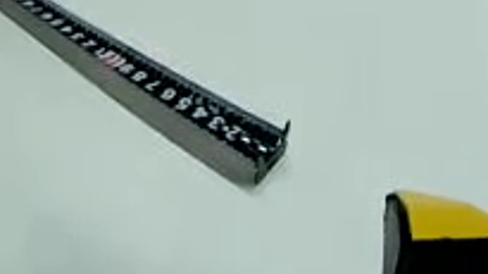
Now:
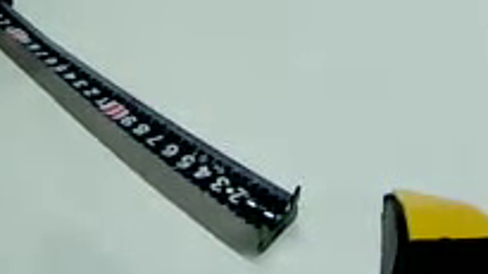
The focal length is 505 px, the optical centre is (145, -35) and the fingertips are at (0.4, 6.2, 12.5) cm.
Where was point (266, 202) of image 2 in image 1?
[260, 138]
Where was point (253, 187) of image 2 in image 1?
[246, 124]
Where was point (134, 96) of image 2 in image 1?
[130, 46]
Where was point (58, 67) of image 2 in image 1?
[53, 22]
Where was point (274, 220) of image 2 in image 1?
[268, 153]
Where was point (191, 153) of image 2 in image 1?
[188, 96]
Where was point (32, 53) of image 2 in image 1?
[26, 9]
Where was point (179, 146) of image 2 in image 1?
[176, 90]
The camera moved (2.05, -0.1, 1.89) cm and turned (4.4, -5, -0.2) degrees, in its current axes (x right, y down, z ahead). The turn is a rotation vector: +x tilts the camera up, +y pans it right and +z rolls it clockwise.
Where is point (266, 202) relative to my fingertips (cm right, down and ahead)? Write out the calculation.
Match in image 1: (260, 138)
Lens distortion: too large to triangulate
Estimated depth: about 17.9 cm
Right of the camera: about 4.8 cm
Down from the camera: about 9.3 cm
Offset = (right, down, depth) - fingertips = (4.8, 9.3, 17.9) - (0.4, 6.2, 12.5) = (4.4, 3.1, 5.4) cm
Between the fingers? no
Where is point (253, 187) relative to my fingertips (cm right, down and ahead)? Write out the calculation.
Match in image 1: (246, 124)
Lens distortion: too large to triangulate
Estimated depth: about 18.7 cm
Right of the camera: about 4.4 cm
Down from the camera: about 9.0 cm
Offset = (right, down, depth) - fingertips = (4.4, 9.0, 18.7) - (0.4, 6.2, 12.5) = (4.0, 2.8, 6.2) cm
Between the fingers? no
